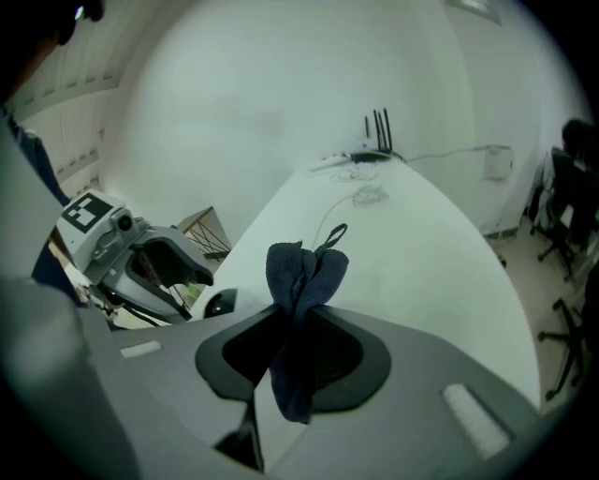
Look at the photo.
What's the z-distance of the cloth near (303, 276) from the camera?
Around 10.7 cm
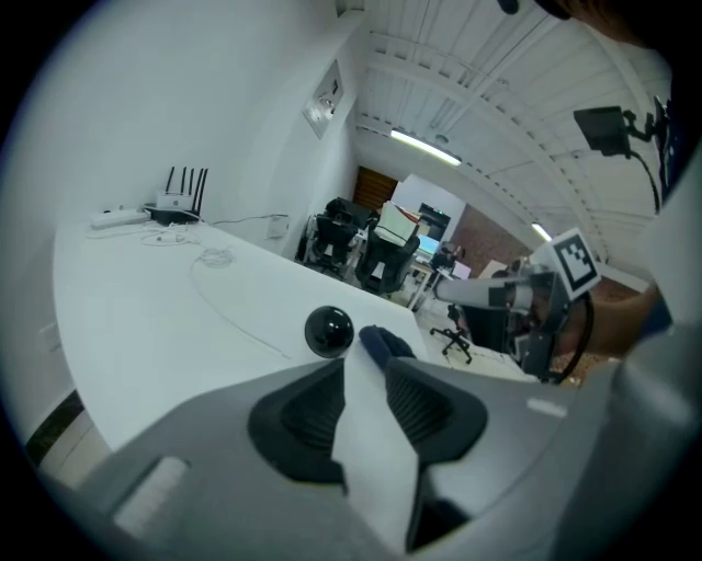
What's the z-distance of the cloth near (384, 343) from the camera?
Around 29.1 cm
